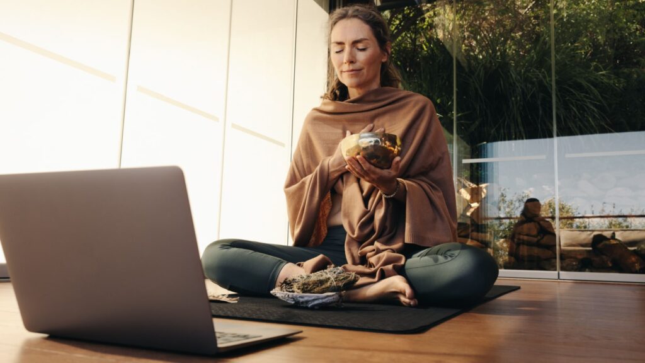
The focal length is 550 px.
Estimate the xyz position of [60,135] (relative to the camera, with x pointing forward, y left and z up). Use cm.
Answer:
(231, 110, 19)

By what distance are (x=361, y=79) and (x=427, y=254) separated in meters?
0.77

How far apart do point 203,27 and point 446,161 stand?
74.6 inches

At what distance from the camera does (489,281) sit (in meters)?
1.55

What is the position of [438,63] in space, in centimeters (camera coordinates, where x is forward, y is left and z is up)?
(486, -103, 105)

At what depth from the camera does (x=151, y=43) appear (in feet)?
9.18

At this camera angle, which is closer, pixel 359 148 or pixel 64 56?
pixel 359 148

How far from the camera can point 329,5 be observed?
5156mm

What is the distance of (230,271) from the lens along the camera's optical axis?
174 cm

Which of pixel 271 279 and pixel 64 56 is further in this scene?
pixel 64 56

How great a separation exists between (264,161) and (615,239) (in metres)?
2.61

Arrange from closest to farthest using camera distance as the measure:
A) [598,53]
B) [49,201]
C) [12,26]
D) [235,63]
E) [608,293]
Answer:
[49,201], [12,26], [608,293], [235,63], [598,53]

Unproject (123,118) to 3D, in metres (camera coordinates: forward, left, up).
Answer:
(2.62, 0.95, 0.30)

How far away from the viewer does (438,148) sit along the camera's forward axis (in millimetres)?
2000

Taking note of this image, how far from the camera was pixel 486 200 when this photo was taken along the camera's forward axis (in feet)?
14.6

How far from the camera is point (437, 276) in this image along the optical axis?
1.55m

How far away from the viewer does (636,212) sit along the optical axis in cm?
397

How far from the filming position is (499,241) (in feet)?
14.4

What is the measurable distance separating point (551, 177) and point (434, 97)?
1.21 m

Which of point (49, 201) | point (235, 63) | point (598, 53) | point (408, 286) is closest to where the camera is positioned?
point (49, 201)

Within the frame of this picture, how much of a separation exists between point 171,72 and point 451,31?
2.88 m

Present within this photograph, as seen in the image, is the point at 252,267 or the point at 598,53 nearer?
the point at 252,267

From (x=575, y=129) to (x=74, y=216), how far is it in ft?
13.7
